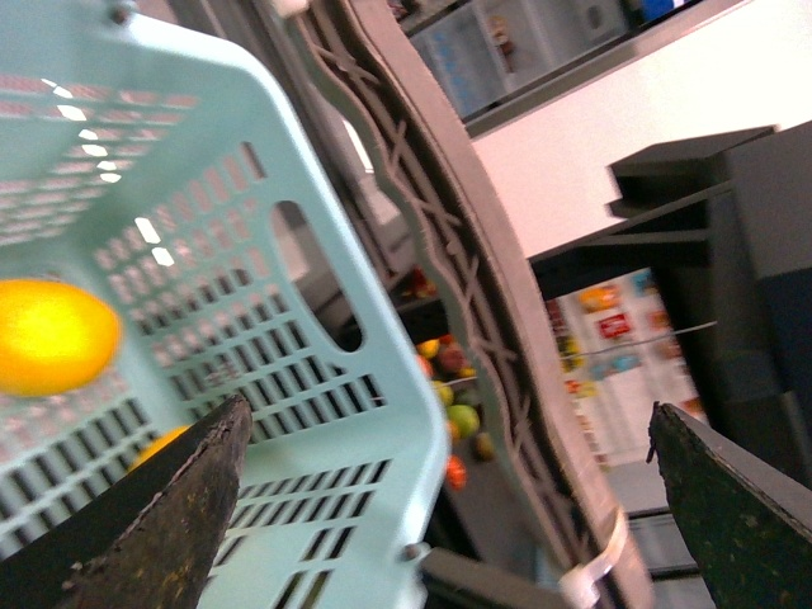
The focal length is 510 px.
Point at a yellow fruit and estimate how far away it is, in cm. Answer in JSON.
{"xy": [51, 336], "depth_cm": 27.8}
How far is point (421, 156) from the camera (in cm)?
10.8
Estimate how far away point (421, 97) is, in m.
0.109
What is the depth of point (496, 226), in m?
0.112
